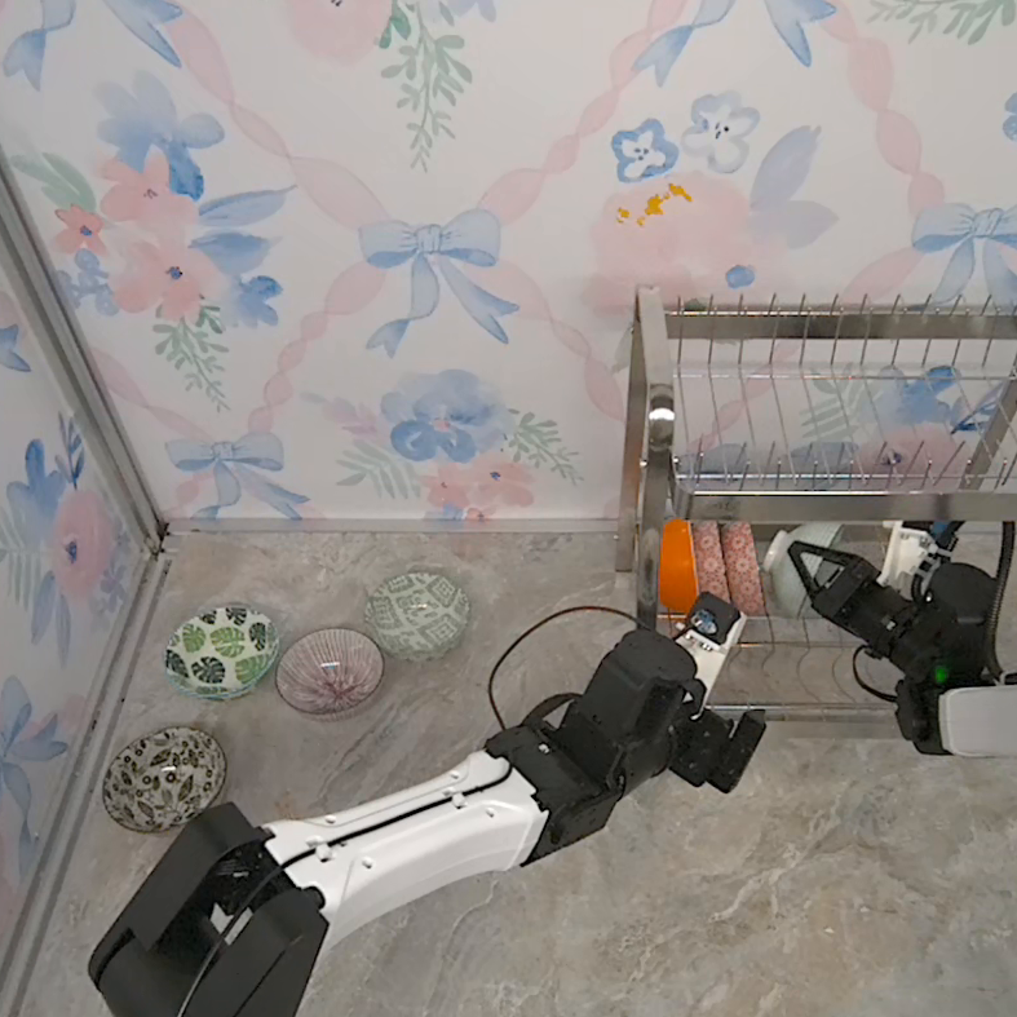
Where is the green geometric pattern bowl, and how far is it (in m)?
(410, 614), 1.118 m
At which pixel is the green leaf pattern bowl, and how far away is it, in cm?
(219, 651), 108.4 cm
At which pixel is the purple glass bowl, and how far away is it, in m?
(328, 670), 1.066 m
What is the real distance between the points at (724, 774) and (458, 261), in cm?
59.4
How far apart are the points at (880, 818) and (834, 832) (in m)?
0.05
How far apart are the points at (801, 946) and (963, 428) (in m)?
0.65
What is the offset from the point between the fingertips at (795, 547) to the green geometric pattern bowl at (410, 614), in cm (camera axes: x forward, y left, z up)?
11.0, 41.9, -6.9
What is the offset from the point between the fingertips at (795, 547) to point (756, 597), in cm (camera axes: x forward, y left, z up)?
3.2, 3.4, -5.2
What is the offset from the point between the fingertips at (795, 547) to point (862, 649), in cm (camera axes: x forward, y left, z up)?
-6.5, -5.0, -10.5
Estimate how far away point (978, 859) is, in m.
0.95
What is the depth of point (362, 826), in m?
0.52
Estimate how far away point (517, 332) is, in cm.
106.0
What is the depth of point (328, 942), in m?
0.49
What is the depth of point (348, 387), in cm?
111.6
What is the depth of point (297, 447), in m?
1.17
